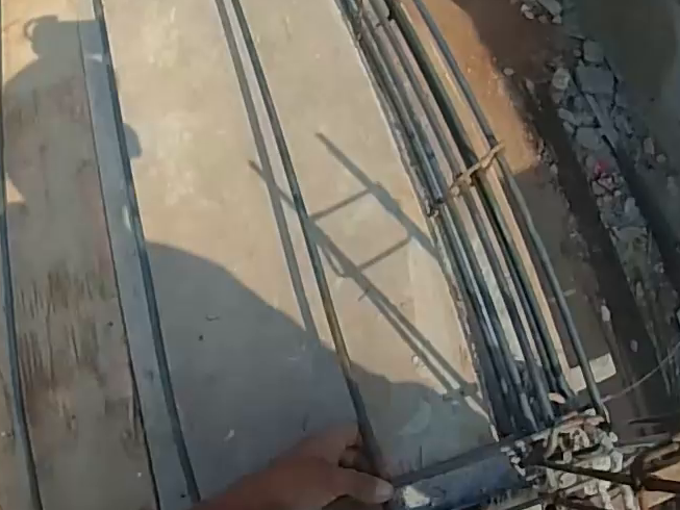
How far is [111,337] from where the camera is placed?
2.242 ft

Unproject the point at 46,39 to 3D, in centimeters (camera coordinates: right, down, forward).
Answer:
(-41.3, -30.9, 81.2)

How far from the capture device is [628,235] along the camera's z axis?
15.385 feet

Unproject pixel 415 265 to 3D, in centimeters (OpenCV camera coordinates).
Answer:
(8.0, 1.2, 67.5)

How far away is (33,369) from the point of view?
0.682 metres

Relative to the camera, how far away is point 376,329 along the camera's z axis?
2.139 feet

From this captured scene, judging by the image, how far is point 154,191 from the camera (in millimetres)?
726

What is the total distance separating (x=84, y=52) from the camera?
80.2 centimetres

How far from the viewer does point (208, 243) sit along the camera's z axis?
69.9 cm

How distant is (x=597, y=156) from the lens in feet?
16.391

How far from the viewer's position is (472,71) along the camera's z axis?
15.554ft
